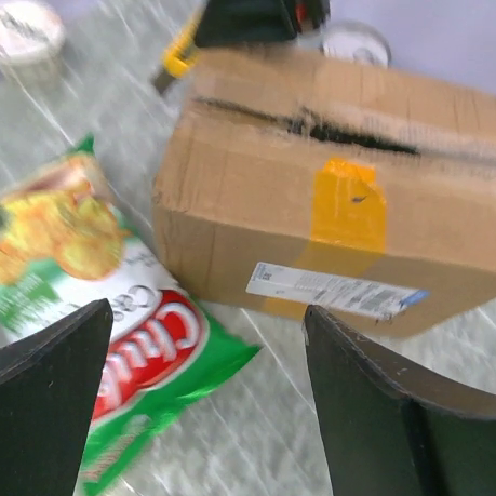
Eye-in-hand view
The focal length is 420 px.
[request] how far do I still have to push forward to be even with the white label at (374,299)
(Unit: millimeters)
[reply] 110 mm
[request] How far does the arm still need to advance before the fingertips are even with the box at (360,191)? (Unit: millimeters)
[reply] 126 mm
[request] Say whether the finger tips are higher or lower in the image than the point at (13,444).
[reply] Higher
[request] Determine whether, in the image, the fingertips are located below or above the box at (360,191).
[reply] Below
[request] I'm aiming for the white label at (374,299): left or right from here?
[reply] Right
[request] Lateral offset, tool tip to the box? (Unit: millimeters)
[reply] Right: 92 mm
